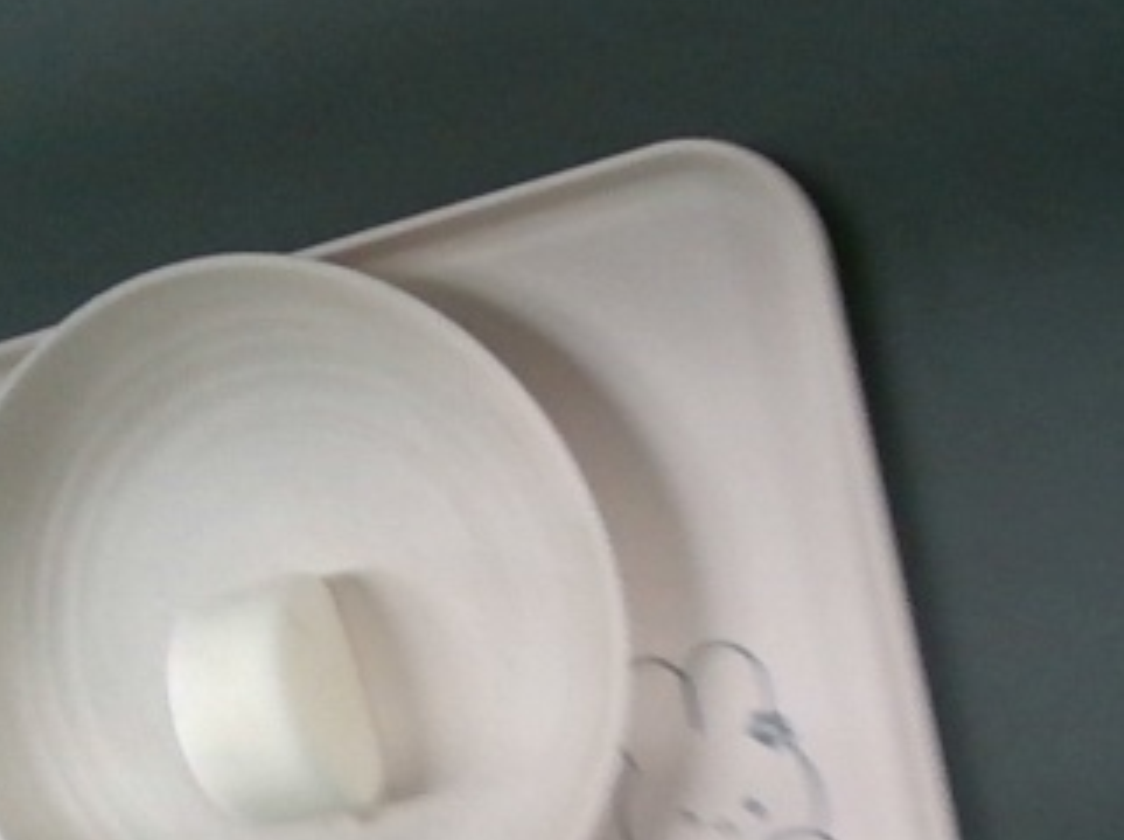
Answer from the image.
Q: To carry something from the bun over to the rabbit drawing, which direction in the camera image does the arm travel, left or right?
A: Right
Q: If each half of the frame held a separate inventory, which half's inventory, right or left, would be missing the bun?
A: Right
